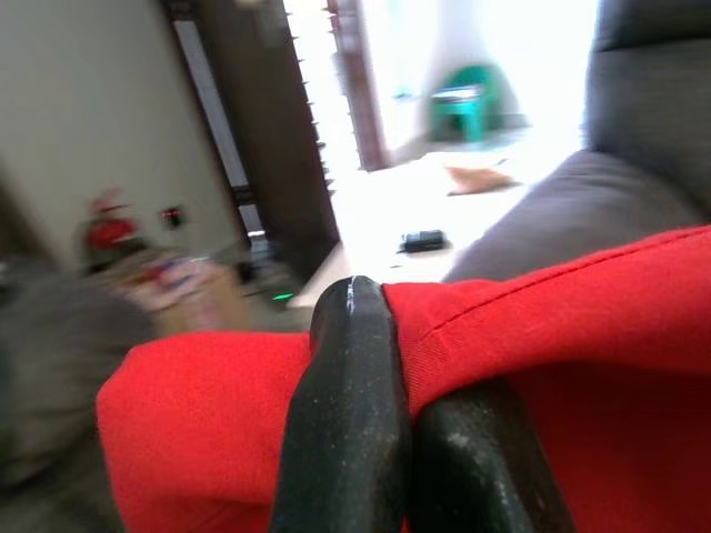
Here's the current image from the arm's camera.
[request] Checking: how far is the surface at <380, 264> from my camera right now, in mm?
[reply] 1010 millimetres
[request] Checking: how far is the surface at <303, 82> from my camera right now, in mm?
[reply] 1046 millimetres
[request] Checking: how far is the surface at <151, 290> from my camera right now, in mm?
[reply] 948 millimetres
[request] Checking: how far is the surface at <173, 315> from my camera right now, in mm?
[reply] 907 millimetres
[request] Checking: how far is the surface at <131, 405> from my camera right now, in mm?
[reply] 92 millimetres
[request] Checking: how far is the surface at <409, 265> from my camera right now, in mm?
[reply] 980 millimetres
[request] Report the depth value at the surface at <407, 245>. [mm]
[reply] 1027 millimetres
